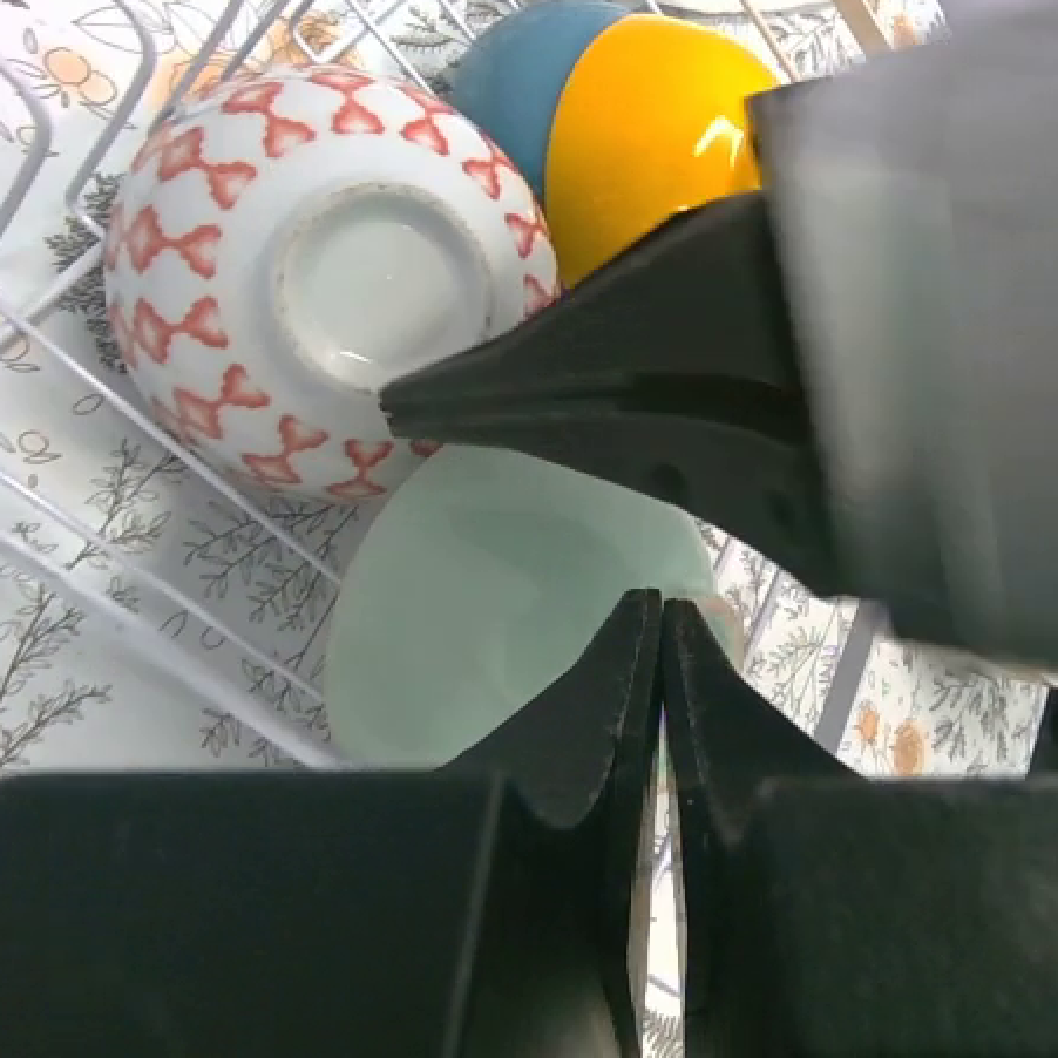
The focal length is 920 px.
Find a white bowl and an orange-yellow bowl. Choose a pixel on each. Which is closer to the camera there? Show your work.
White bowl: pixel (324, 235), depth ≈ 19.7 cm
Orange-yellow bowl: pixel (648, 144), depth ≈ 27.8 cm
Depths: 19.7 < 27.8
Closer: white bowl
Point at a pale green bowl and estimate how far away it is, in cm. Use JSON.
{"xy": [486, 575], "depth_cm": 22.7}
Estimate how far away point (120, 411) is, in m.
0.245
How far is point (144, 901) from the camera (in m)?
0.031
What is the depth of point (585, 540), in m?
0.236
